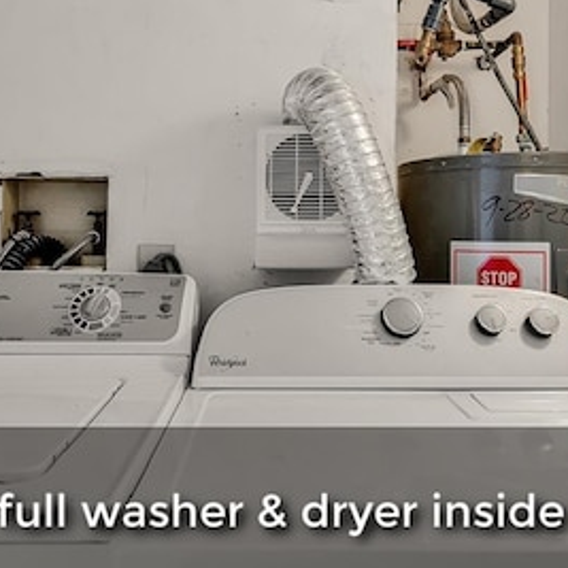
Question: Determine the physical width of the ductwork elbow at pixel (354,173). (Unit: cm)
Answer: Probably around 10.4cm.

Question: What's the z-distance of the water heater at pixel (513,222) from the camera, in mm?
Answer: I'd say 1502mm.

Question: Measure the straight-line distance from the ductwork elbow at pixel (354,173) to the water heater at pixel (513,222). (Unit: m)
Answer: Roughly 0.329m in a straight line.

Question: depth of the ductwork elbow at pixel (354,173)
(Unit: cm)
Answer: It's about 146.2cm away.

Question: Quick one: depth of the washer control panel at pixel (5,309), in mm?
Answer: Estimated at 1439mm.

